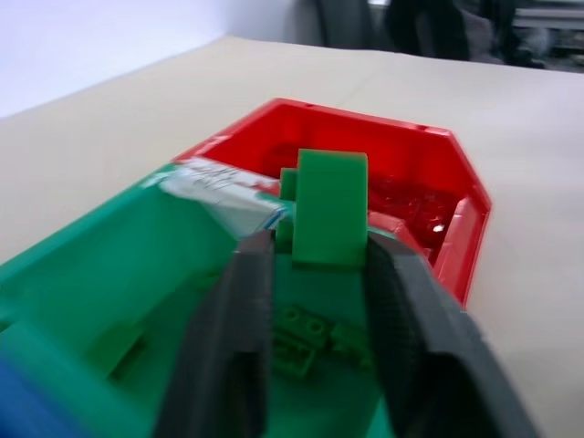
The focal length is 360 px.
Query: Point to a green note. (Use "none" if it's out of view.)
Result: none
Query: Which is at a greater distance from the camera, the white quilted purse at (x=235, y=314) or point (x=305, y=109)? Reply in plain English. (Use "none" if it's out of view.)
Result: none
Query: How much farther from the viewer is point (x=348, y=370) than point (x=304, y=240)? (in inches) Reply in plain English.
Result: 3.4 in more distance.
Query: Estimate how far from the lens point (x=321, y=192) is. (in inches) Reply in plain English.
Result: I'd estimate 3.8 in.
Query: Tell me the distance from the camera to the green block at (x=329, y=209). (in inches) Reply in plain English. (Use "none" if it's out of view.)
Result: It's roughly 3.7 in from the lens.
